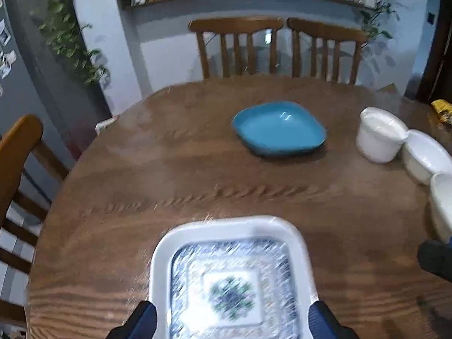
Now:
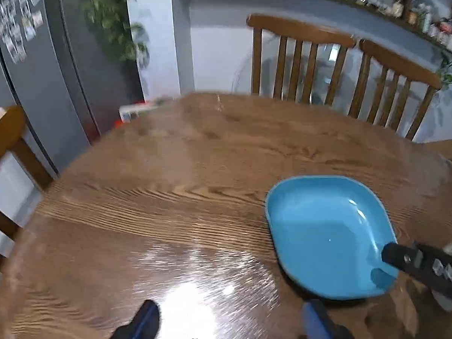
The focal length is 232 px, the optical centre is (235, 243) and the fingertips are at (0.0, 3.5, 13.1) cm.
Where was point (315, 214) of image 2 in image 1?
[267, 125]
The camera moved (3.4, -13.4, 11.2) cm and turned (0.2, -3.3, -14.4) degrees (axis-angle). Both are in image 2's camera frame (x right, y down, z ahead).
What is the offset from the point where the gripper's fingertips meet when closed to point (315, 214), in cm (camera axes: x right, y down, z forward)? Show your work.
In image 1: (267, 125)
Lens distortion: too large to triangulate
Depth by eye ≈ 22.3 cm
Right of the camera ≈ 8.1 cm
Down from the camera ≈ -3.0 cm
From the fingertips = (right, down, depth) - fingertips = (8.1, -3.0, 22.3) - (0.0, 3.5, 13.1) = (8.1, -6.5, 9.2) cm
Between the fingers? no
